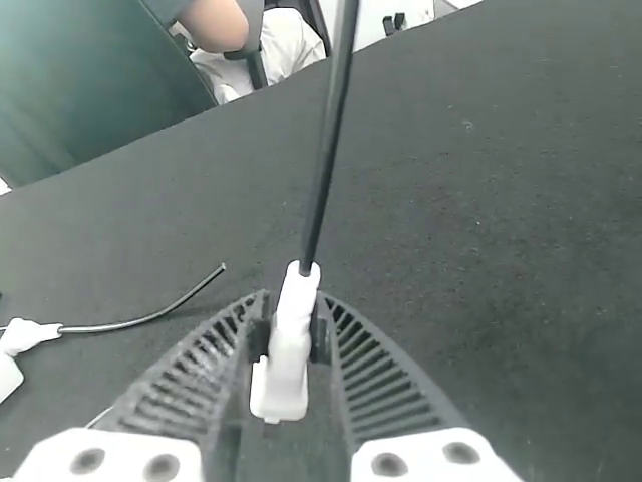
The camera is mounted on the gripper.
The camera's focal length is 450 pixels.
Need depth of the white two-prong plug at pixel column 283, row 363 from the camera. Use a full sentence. The depth of the white two-prong plug at pixel column 283, row 363 is 12.5cm.
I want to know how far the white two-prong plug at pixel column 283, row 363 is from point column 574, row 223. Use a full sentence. The direct distance between the white two-prong plug at pixel column 283, row 363 and point column 574, row 223 works out to 15.4cm.
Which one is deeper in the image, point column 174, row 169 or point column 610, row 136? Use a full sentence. Between point column 174, row 169 and point column 610, row 136, the one that lies farther from the camera is point column 174, row 169.
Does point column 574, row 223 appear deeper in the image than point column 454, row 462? yes
